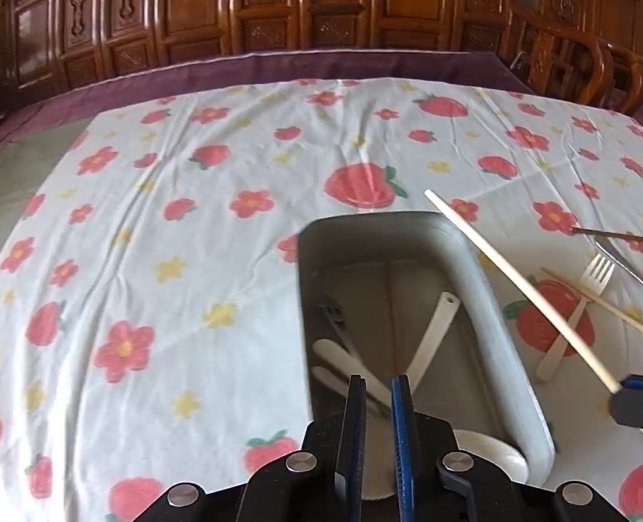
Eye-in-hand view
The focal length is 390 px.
distance camera to the surface at <212, 247>: 13 inches
sensor-to-grey metal tray @ <507, 351> distance: 8 inches
the surface at <168, 451> depth value: 9 inches
the surface at <230, 105> z distance from camera: 22 inches
front-most of the surface at <219, 428>, the surface at <299, 207>: the surface at <219, 428>
the surface at <168, 451> distance from the grey metal tray @ <507, 351>: 9 inches
closer one (the surface at <252, 405>, the surface at <514, 128>): the surface at <252, 405>
